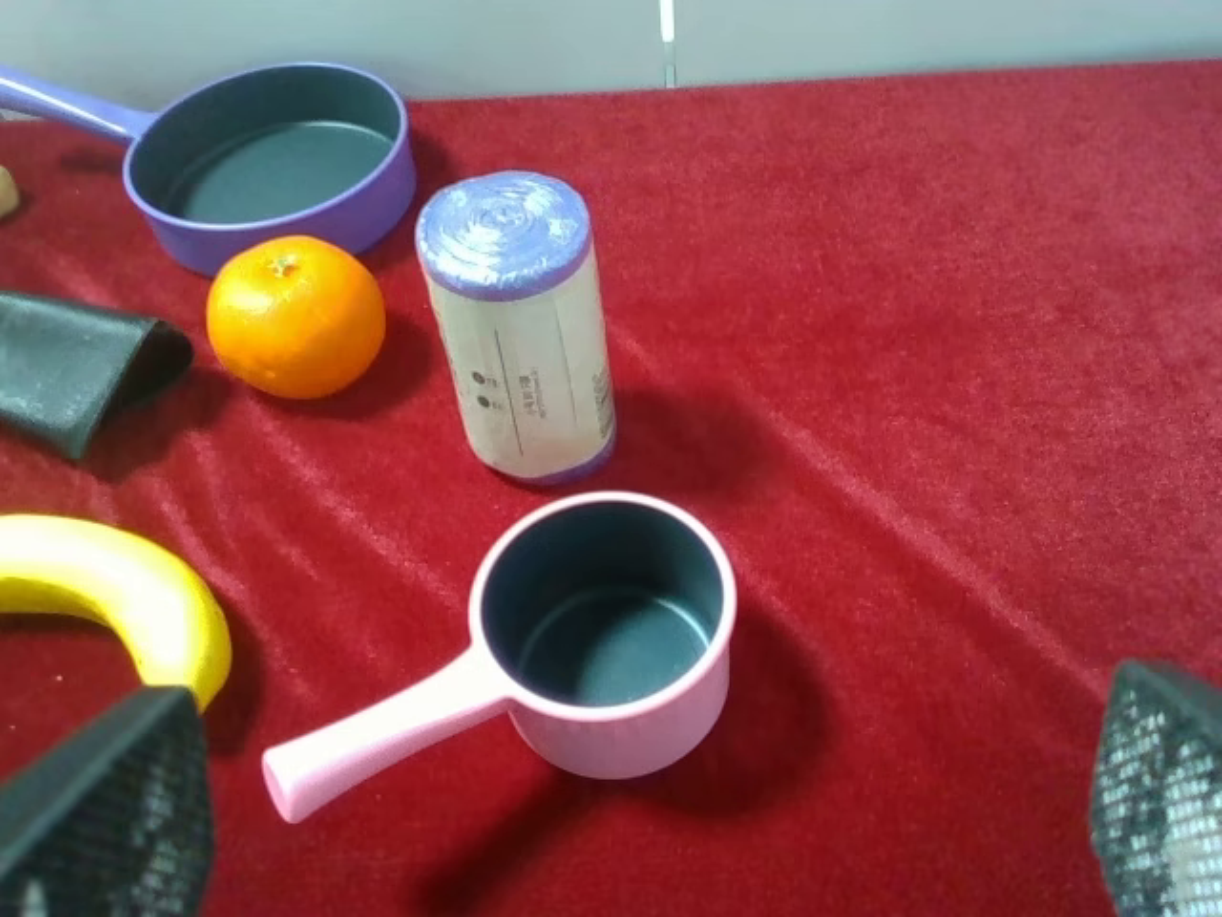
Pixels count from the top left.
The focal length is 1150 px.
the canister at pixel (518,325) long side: 12.1cm
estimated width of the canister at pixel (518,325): 6.0cm
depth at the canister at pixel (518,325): 40.3cm
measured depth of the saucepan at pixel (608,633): 42.3cm
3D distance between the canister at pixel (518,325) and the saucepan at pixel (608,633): 11.7cm
